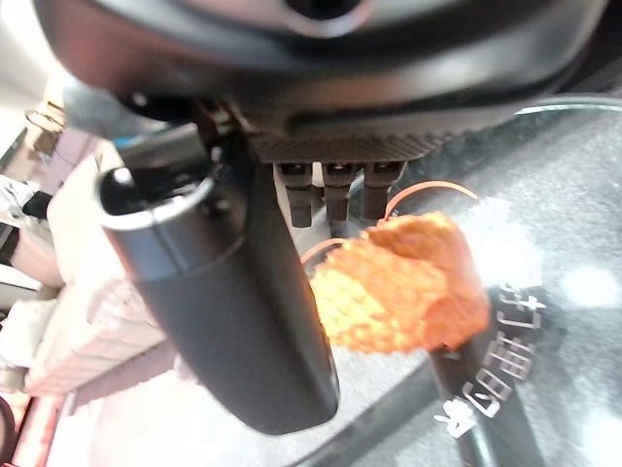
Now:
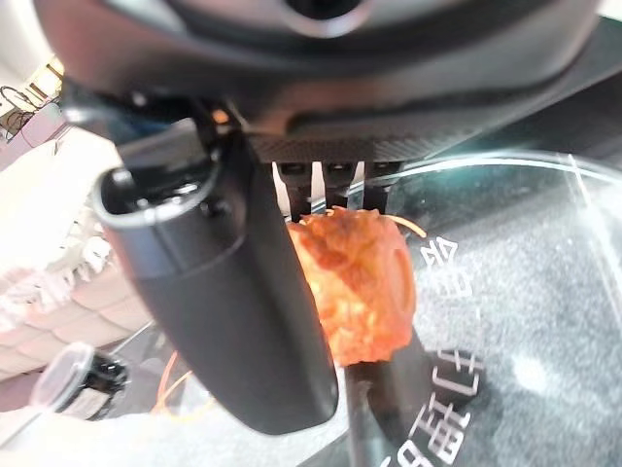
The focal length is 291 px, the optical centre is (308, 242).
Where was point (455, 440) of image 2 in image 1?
[523, 360]
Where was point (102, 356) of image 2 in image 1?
hidden
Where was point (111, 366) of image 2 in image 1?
hidden
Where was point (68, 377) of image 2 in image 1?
hidden
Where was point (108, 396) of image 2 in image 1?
hidden
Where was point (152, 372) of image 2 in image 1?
hidden
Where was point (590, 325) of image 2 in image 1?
out of view
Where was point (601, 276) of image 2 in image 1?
out of view
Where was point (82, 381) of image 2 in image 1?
hidden
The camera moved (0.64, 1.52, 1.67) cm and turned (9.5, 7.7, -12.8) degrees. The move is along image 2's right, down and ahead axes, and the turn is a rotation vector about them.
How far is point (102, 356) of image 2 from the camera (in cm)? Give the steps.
Match in image 1: hidden, so can't triangulate
Estimated depth ~ 31.5 cm
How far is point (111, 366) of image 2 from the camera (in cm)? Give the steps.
Match in image 1: hidden, so can't triangulate
Estimated depth ~ 31.3 cm
